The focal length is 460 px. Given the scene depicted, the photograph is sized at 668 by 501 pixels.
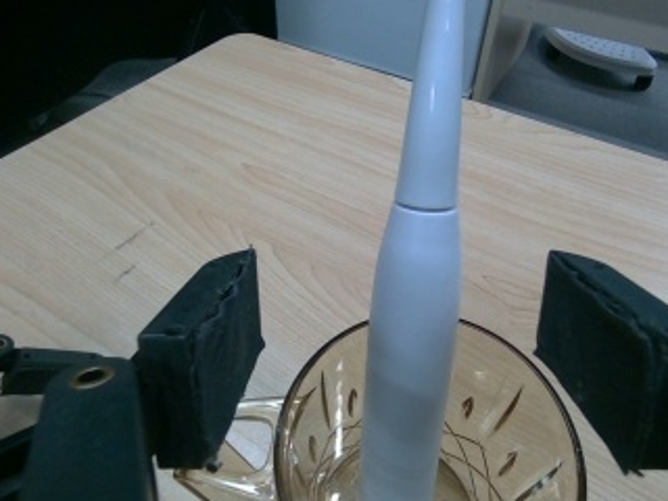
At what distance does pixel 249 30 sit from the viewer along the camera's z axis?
1.43 metres

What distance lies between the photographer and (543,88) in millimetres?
1572

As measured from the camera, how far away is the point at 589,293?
79mm

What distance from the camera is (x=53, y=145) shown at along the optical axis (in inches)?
14.72

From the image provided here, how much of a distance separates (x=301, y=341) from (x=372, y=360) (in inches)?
5.09

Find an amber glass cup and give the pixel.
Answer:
[508, 428]

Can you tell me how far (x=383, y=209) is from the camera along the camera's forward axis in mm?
313

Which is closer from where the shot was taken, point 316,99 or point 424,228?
point 424,228

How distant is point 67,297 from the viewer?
272 millimetres

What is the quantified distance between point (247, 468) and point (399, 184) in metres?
0.17

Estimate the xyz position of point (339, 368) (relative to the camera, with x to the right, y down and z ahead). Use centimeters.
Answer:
(0.2, 3.5, 13.7)

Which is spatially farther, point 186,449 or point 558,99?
point 558,99

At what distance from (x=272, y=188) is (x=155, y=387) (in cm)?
27.0

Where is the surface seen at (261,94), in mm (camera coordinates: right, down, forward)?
(-65, -142, 417)

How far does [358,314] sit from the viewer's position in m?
0.26

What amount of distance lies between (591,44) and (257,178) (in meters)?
1.72

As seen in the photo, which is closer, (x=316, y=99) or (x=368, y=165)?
(x=368, y=165)

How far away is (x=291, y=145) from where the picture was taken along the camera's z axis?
1.200ft
